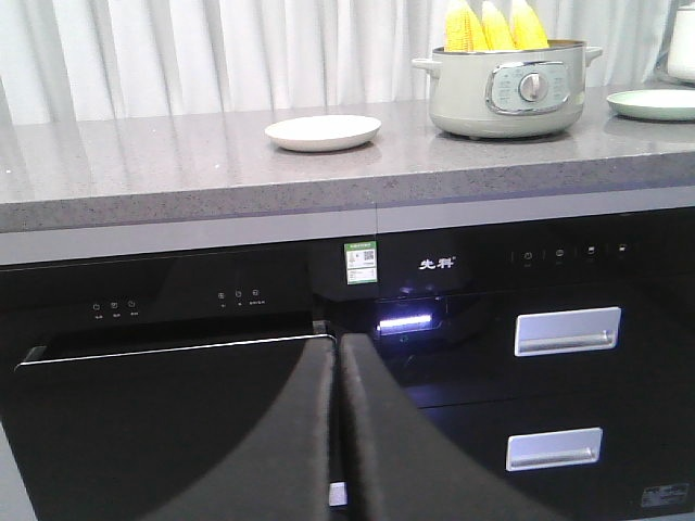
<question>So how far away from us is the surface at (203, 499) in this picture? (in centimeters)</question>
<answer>6.2 cm from the camera.</answer>
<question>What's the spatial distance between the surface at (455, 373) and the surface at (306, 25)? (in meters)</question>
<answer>Just about 0.835 m.</answer>
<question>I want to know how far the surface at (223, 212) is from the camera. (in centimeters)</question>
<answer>I'd estimate 72.7 cm.</answer>
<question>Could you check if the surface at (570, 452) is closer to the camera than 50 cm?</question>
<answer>no</answer>
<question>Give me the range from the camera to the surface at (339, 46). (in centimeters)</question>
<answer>125.2 cm or so.</answer>
